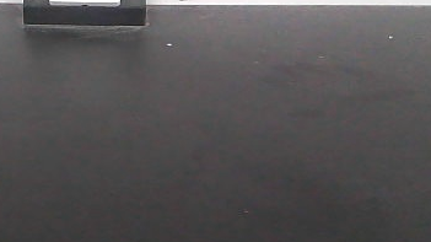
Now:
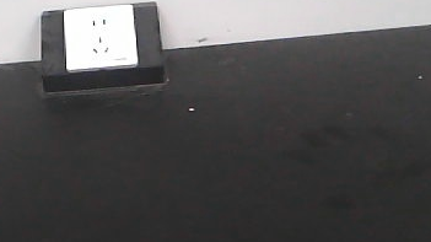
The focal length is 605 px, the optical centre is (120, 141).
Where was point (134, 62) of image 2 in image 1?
[116, 1]
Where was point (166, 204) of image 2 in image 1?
[137, 106]
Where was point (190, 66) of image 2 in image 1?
[171, 17]
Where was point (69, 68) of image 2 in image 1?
[51, 0]
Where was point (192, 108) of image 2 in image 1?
[170, 44]
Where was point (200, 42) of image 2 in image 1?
[182, 1]
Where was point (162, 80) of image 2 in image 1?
[142, 23]
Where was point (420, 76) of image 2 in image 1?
[391, 37]
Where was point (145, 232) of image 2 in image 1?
[114, 123]
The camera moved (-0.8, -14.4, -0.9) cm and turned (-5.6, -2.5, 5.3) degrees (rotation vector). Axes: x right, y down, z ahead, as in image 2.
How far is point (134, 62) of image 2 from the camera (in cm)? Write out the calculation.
In image 1: (116, 1)
Lens distortion: small
With the camera's turn undone = (116, 1) rotated by (5.6, 2.5, -5.3) degrees = (127, -63)
Shift in y = -63 - 62 = -125 px
Pixels from centre = -63 - 141 = -204 px
Depth = (focal length * move down - pixels from centre * move ahead) / shift = (605 * (-14.4) - (-204) * (-0.9)) / (-125) = (-8712 - 183.6) / (-125) = -8895.6 / (-125) = 71.2 cm
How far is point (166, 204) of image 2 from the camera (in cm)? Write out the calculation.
In image 1: (137, 106)
Lens distortion: small
With the camera's turn undone = (137, 106) rotated by (5.6, 2.5, -5.3) degrees = (158, 43)
Shift in y = 43 - 204 = -161 px
Pixels from centre = 43 - 141 = -98 px
Depth = (focal length * move down - pixels from centre * move ahead) / shift = (605 * (-14.4) - (-98) * (-0.9)) / (-161) = (-8712 - 88.2) / (-161) = -8800.2 / (-161) = 54.7 cm
